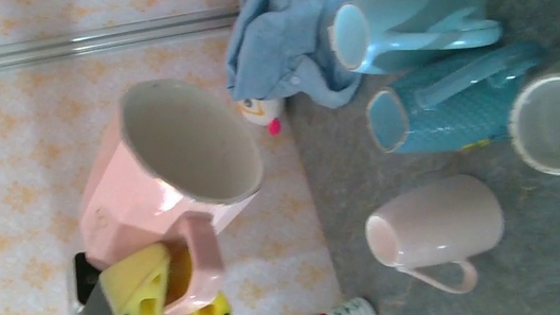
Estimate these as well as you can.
Operator: Starting at the middle of the photo, does the path to the pale pink mug head towards or away from the right border?
A: towards
B: away from
Robot: A
Operator: To centre the pale pink mug in a zoomed-in view, which direction should the image itself be dragged, left or right?
A: left
B: right
Robot: A
